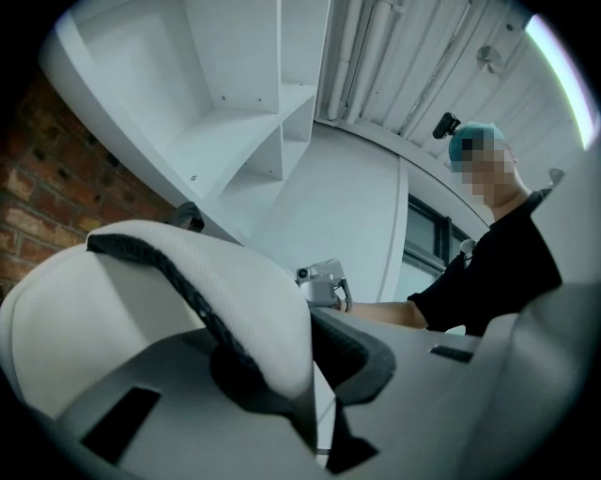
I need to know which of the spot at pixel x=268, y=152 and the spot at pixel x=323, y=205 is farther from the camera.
the spot at pixel x=323, y=205
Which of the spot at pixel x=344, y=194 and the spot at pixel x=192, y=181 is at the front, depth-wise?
the spot at pixel x=192, y=181
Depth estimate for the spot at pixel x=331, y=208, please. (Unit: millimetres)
about 937mm
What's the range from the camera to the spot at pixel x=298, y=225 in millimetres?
about 884mm
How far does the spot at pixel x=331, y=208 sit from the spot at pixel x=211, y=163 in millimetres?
about 800mm
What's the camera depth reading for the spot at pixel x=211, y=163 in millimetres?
about 245mm
